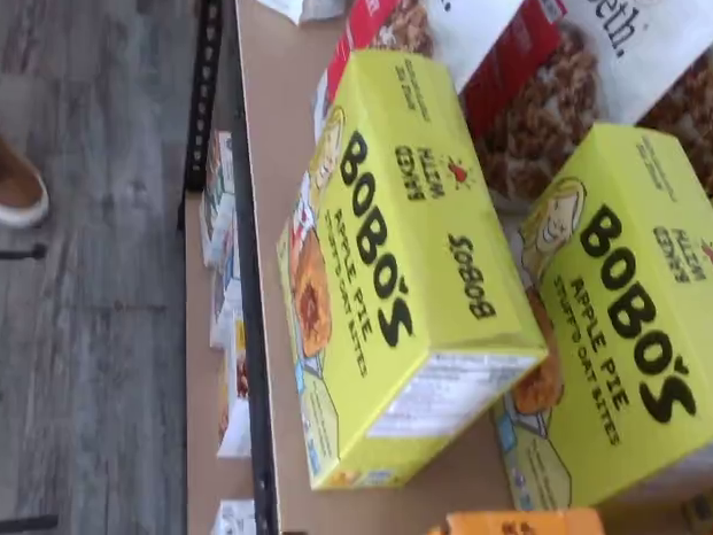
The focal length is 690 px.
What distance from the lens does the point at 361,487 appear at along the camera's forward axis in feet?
1.142

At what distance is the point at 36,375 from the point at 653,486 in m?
1.003

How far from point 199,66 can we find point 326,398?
32.41 inches

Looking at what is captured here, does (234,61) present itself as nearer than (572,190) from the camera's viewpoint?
No

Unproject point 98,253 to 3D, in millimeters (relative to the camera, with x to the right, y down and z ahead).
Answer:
(-457, -25, 1236)

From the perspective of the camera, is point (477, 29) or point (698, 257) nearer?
point (698, 257)

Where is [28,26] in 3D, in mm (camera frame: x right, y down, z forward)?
(-718, -525, 1537)

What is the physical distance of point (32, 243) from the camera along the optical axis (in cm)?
121.7

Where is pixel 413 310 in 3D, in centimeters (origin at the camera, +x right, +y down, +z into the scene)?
(2.0, 1.5, 24.3)

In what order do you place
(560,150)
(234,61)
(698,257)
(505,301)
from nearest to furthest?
1. (505,301)
2. (698,257)
3. (560,150)
4. (234,61)

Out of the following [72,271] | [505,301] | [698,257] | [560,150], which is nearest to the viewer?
[505,301]

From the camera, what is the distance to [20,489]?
0.976m

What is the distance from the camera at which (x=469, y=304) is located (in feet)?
0.791

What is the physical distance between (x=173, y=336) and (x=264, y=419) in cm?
83.4

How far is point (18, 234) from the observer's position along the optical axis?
1.220m

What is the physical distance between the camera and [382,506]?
1.142ft

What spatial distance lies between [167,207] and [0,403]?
46.2 cm

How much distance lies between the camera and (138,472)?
40.41 inches

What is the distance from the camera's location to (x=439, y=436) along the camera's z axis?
30.2cm

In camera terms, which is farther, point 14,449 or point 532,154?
point 14,449

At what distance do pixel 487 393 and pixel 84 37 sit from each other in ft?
5.081

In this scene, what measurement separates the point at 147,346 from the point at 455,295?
99.0 centimetres

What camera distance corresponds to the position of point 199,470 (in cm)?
97.0
